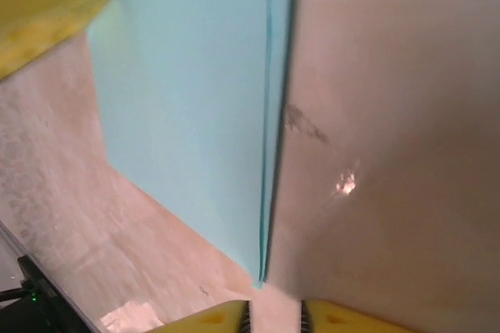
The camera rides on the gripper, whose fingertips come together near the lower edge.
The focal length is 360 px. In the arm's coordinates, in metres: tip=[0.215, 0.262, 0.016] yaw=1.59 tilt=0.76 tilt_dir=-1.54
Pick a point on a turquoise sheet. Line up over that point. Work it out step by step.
Turquoise sheet: pixel (189, 42)
Spot straight below the gripper: (295, 301)
Error right in the image ≈ -0.037 m
Error up in the image ≈ 0.065 m
Image right, in the arm's axes = (cos(yaw), sin(yaw)) = (cos(1.59), sin(1.59)) = (-0.019, 1.000)
Image up, in the arm's axes = (-sin(yaw), cos(yaw)) = (-1.000, -0.019)
Move = error right × image right + error up × image up = -0.037 × (-0.019, 1.000) + 0.065 × (-1.000, -0.019) = (-0.064, -0.038) m
Target = tip + move = (0.215, 0.262) + (-0.064, -0.038) = (0.151, 0.224) m
Distance to move = √((-0.064)² + (-0.038)²) = 0.074 m
Lined up before the move (within 0.02 m)? 0.074 ≥ 0.02, so no
